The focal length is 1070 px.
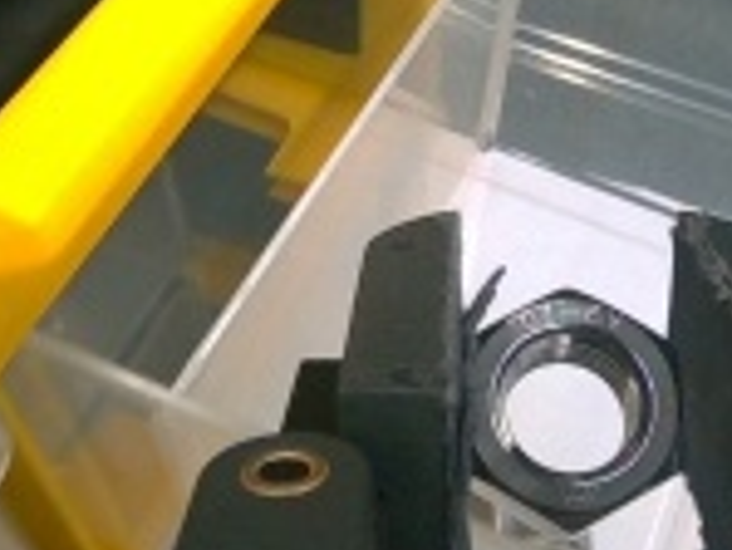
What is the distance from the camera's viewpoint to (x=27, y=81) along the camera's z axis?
0.13m

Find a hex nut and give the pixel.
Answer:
[557,405]

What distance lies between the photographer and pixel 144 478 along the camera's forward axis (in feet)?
0.47

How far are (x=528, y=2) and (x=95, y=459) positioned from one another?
0.12 metres

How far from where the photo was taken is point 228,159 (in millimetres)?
247

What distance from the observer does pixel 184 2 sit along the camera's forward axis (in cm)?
13.8

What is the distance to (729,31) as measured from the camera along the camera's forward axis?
0.19 metres

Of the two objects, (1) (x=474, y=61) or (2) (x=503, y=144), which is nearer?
(1) (x=474, y=61)

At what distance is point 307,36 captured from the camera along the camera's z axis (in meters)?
0.25

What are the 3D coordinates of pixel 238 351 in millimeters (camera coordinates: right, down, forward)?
(-16, 9, 136)

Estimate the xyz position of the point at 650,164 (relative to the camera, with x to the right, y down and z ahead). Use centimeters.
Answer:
(6.1, -2.3, 22.1)

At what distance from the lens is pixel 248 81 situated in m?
0.25

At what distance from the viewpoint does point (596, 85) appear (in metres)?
0.21

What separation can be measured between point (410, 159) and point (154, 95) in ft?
0.20

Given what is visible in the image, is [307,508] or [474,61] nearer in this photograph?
[307,508]

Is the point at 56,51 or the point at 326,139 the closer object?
the point at 56,51

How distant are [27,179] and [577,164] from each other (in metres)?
0.14

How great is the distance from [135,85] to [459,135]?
0.10 meters
